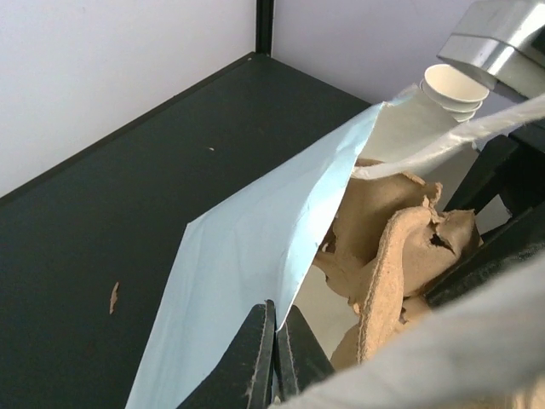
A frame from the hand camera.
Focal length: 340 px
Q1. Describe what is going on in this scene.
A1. Black gripper fingers are at the edge of a thin, pale blue sheet-like item above a dark surface. To the right are crumpled brown material, some nested white cups and a shiny silver object. Pale walls are visible in the background.

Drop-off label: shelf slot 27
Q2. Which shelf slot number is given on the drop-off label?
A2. Slot 27

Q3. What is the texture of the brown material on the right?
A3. Crumpled and wrinkled

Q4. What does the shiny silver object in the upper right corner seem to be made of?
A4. Metal

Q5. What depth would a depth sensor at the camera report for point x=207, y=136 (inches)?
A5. 23.5 in

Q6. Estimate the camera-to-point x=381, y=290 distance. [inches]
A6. 4.4 in

